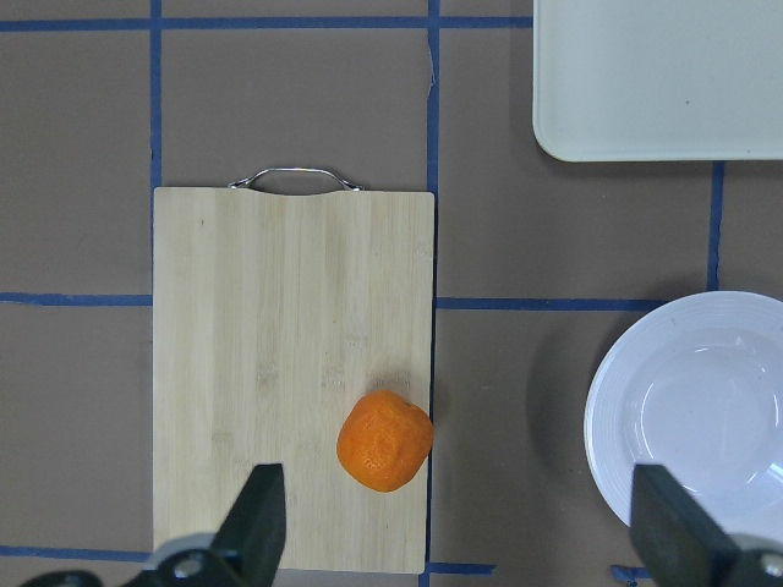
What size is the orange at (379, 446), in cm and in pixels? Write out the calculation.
Physical span ≈ 7.4 cm
Endpoints: (355, 480), (413, 402)
Span in pixels = √((413 − 355)² + (480 − 402)²) = 97 px
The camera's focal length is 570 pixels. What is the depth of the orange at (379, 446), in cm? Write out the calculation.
Depth = focal length × physical span ÷ span in pixels = 570 × 7.4 ÷ 97 = 43.5 cm
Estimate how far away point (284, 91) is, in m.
0.486
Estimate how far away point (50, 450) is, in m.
0.513
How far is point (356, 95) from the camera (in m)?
0.484
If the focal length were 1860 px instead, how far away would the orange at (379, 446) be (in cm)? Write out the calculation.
Depth = focal length × physical span ÷ span in pixels = 1860 × 7.4 ÷ 97 = 141.9 cm
